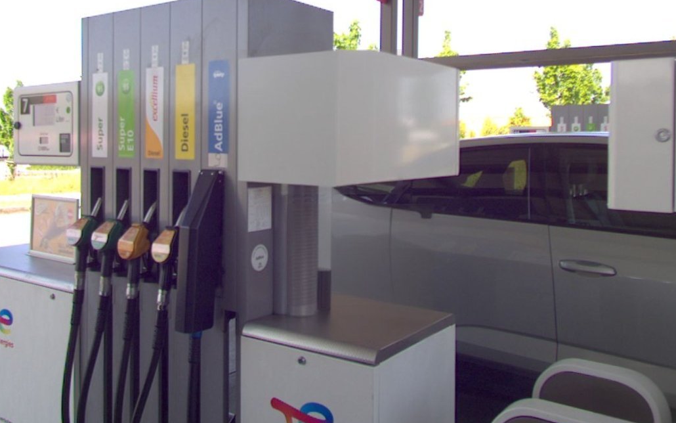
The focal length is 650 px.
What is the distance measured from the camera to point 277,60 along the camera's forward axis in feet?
6.87

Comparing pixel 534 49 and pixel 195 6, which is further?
pixel 534 49

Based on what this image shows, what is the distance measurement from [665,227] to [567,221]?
1.26 feet

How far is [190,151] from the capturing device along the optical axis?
216 centimetres

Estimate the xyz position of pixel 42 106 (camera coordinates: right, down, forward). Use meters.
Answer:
(-1.32, -0.45, 2.78)

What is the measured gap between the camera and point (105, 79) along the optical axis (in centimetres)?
252

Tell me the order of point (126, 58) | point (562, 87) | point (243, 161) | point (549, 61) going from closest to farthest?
point (243, 161)
point (126, 58)
point (549, 61)
point (562, 87)

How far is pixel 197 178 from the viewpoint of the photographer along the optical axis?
2.31m

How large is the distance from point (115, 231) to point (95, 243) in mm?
1496

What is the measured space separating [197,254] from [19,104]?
6.80 metres

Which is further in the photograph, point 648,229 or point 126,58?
point 648,229

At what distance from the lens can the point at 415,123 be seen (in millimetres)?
1816

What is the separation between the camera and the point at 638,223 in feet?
9.94

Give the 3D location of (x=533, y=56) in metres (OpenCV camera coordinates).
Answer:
(2.43, -1.89, 8.31)

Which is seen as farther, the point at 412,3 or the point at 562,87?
the point at 562,87

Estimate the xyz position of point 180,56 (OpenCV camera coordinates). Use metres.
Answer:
(-0.57, -0.54, 2.29)

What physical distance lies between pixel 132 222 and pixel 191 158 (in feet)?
37.4

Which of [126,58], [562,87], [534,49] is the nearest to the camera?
[126,58]

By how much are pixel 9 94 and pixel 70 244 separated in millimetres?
8087

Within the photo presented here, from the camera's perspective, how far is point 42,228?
39.4 feet

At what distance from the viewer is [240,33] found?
1.97 metres

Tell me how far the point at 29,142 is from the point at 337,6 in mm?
1601

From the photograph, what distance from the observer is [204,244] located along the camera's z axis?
10330mm
